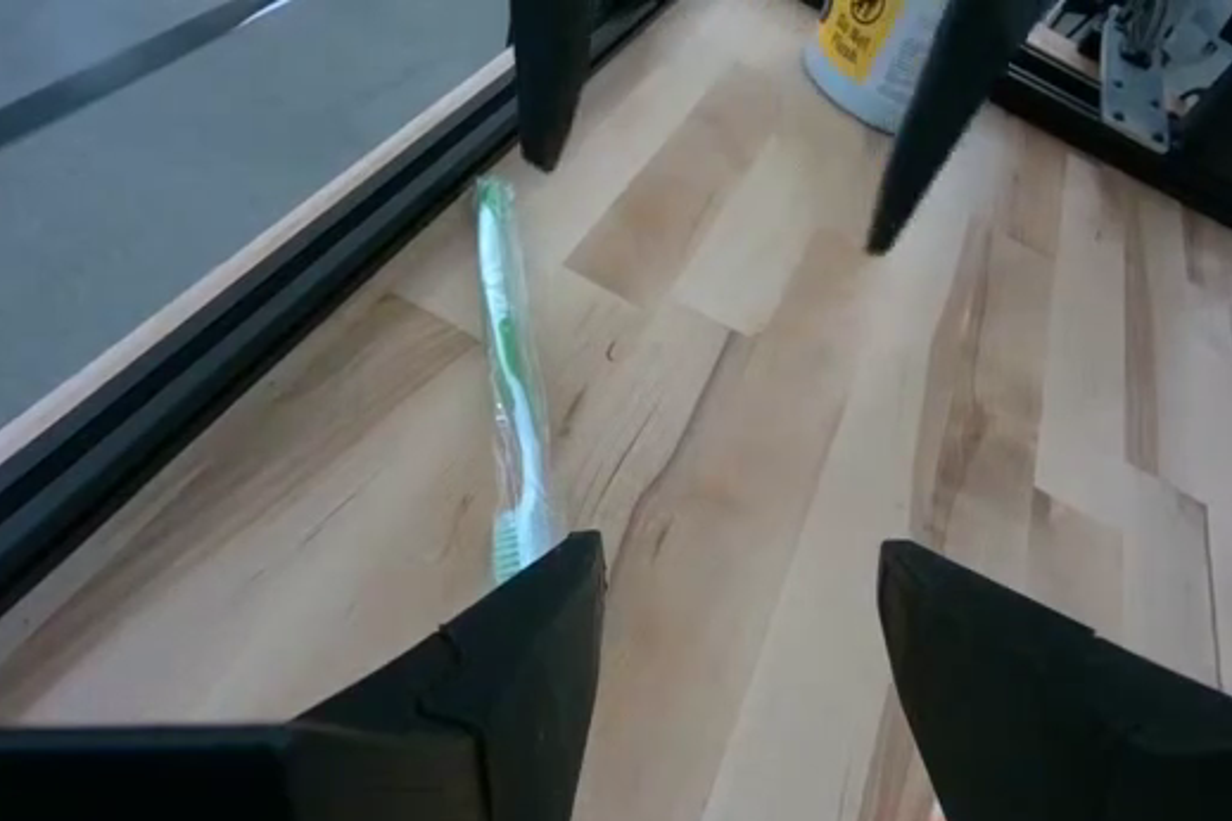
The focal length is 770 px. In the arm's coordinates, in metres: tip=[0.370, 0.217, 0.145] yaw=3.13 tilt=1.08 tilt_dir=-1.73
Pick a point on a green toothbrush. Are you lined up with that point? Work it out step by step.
Green toothbrush: pixel (528, 532)
Where the gripper would land if lowered vertically: (589, 811)
Gap right in the picture ≈ -0.027 m
Gap up in the picture ≈ 0.073 m
Picture right, in the arm's axes = (cos(yaw), sin(yaw)) = (cos(3.13), sin(3.13)) = (-1.000, 0.012)
Picture up, in the arm's axes = (-sin(yaw), cos(yaw)) = (-0.012, -1.000)
Move = gap right × picture right + gap up × picture up = -0.027 × (-1.000, 0.012) + 0.073 × (-0.012, -1.000) = (0.026, -0.073) m
New position = tip + move = (0.370, 0.217) + (0.026, -0.073) = (0.396, 0.144) m
Distance to move = √(0.026² + (-0.073)²) = 0.077 m
Lined up (within 0.02 m)? 0.077 ≥ 0.02, so no
